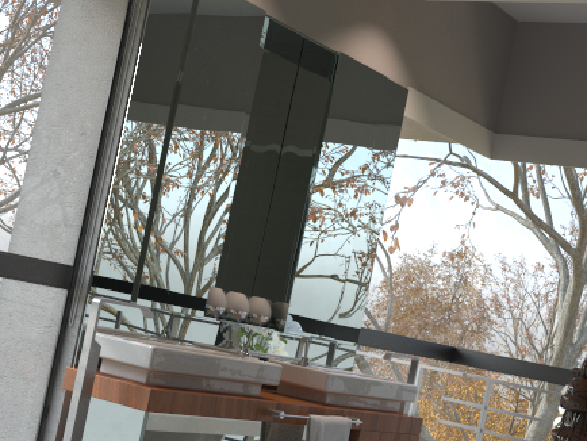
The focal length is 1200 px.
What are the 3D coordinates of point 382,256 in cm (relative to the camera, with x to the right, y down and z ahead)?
(61, 25, 822)

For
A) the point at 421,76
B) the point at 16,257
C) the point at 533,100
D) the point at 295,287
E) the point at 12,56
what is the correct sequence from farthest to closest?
the point at 12,56 → the point at 533,100 → the point at 421,76 → the point at 295,287 → the point at 16,257

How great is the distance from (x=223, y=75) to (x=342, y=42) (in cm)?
85

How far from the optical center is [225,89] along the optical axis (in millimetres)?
5085

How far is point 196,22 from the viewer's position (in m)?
4.92

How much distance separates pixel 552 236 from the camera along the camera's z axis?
59.2 ft

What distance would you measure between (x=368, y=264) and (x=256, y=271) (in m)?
0.64

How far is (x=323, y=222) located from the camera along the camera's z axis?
224 inches

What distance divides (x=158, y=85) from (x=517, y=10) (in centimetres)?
269

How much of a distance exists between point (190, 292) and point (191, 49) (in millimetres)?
988

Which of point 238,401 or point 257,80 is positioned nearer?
point 238,401

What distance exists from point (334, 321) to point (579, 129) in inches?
72.9

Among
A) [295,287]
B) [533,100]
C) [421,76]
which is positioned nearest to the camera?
[295,287]

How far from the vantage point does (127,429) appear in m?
4.42

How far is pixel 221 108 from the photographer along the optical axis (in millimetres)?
5076

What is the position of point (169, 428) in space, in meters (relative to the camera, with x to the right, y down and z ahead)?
(-0.45, 0.77, 4.46)

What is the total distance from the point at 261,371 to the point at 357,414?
658 mm

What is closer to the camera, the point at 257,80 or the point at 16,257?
the point at 16,257

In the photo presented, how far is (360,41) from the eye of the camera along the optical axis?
581 cm

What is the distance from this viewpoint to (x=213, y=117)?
505 centimetres

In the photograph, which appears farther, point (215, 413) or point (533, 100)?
point (533, 100)

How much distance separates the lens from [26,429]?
7.74 m

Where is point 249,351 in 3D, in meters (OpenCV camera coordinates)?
(-0.18, 0.54, 5.02)
